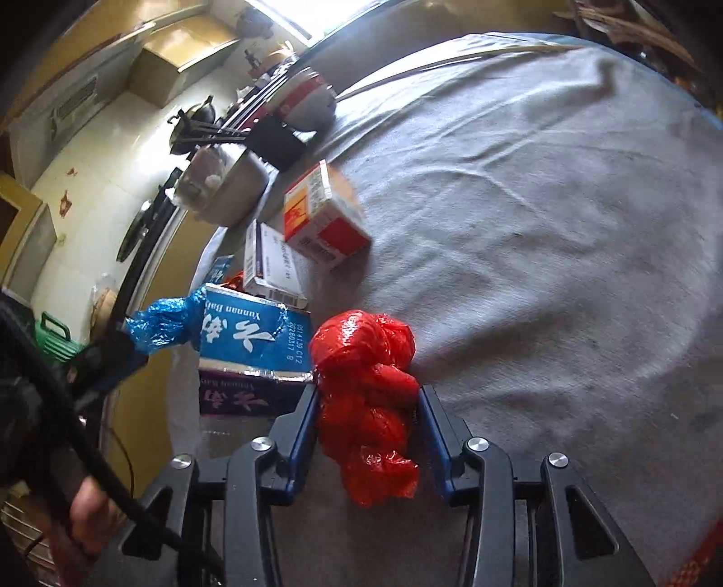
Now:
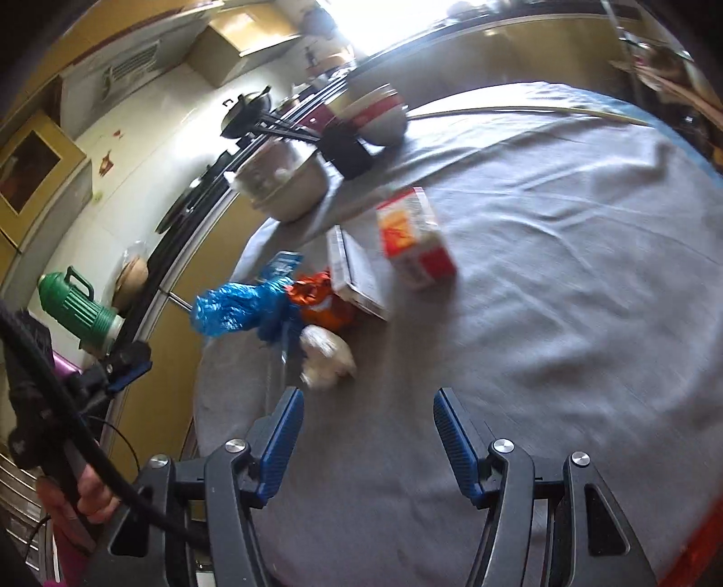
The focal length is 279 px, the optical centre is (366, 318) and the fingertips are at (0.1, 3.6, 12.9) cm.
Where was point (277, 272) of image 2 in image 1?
[211, 280]
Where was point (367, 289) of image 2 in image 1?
[281, 279]
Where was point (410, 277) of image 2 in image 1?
[318, 257]
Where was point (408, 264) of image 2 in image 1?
[309, 244]
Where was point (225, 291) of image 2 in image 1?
[153, 309]
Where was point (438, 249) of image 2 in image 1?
[336, 219]
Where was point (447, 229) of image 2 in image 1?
[363, 198]
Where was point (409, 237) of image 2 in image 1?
[305, 214]
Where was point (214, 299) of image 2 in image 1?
[143, 318]
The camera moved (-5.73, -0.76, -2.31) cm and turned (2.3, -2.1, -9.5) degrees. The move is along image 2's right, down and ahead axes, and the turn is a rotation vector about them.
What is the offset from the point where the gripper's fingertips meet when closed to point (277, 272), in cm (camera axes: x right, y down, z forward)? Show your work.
Match in image 1: (211, 280)
Lens distortion: too large to triangulate
Estimated depth: about 33.7 cm
Right of the camera: about -11.2 cm
Down from the camera: about -5.8 cm
From the fingertips = (right, down, depth) - fingertips = (-11.2, -5.8, 33.7) - (0.1, 3.6, 12.9) = (-11.3, -9.4, 20.8) cm
Is that point where the fingertips would close? no
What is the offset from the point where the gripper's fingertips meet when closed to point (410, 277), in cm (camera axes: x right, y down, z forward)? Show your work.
Match in image 1: (318, 257)
Lens distortion: small
With the camera's turn undone = (318, 257) rotated by (-2.3, 2.1, 9.5) degrees = (338, 263)
Parallax in x = 338 - 410 = -72 px
Pixels from centre = 338 - 366 = -28 px
Depth = (focal length * move right - pixels from centre * move ahead) / parallax = (279 * (-5.73) - (-28) * (-2.31)) / (-72) = (-1598.67 - 64.68) / (-72) = -1663.35 / (-72) = 23.1 cm
Right of the camera = (x - centre x) * depth / focal length = (410 - 366) * 23.1 / 279 = 3.6 cm
Down from the camera = (y - centre y) * depth / focal length = (277 - 318) * 23.1 / 279 = -3.4 cm
From the fingertips = (right, down, depth) - fingertips = (3.6, -3.4, 23.1) - (0.1, 3.6, 12.9) = (3.5, -7.0, 10.2) cm
Is that point where the fingertips would close? no
